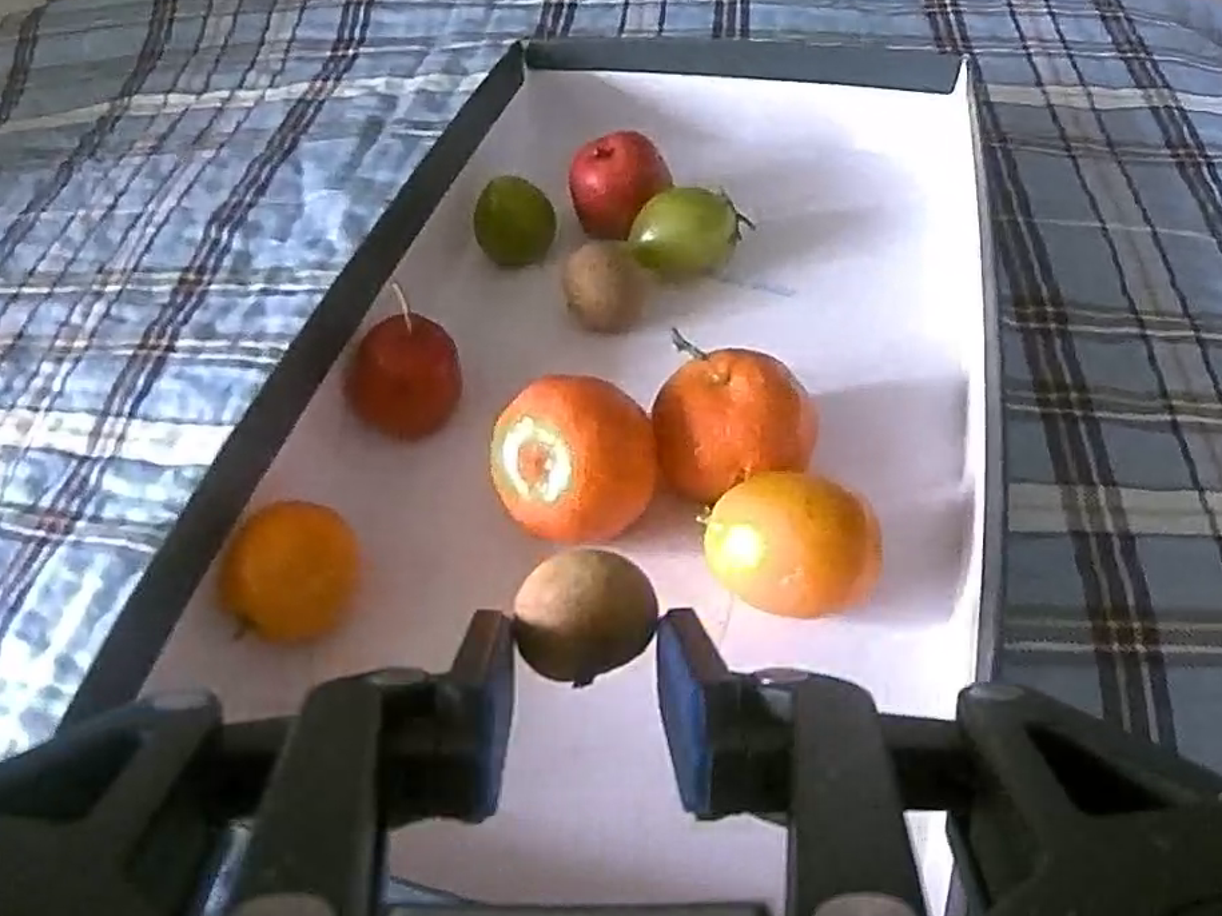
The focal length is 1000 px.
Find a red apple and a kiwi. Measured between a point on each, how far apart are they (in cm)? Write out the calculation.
Red apple: pixel (616, 171), depth: about 31.1 cm
Kiwi: pixel (586, 605), depth: about 13.4 cm
Offset in the image plane: about 10.0 cm
Depth offset = 31.1 - 13.4 = 17.7 cm
Total distance = sqrt(offset in the image plane^2 + depth offset^2) = sqrt(10.0^2 + 17.7^2) = 20.3 cm
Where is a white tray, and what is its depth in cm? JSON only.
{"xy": [862, 279], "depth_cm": 30.0}
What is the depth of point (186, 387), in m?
0.315
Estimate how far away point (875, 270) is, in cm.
30.1
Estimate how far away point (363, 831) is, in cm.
6.7
